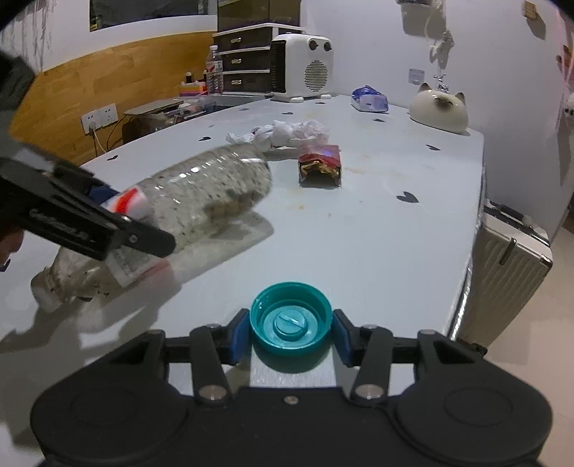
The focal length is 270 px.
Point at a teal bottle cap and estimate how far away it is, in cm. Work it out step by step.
Position in the image: (291, 315)
Opposite edges: (290, 282), (290, 355)
Size in pixels = 355 - 282 = 73 px
Physical size ~ 4.0 cm
Depth = focal length * physical size / size in pixels = 270 * 4.0 / 73 = 14.8 cm
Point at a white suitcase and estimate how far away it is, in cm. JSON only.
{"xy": [511, 253], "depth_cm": 58.8}
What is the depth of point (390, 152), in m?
0.421
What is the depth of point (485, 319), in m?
0.748
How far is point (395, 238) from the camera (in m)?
0.240
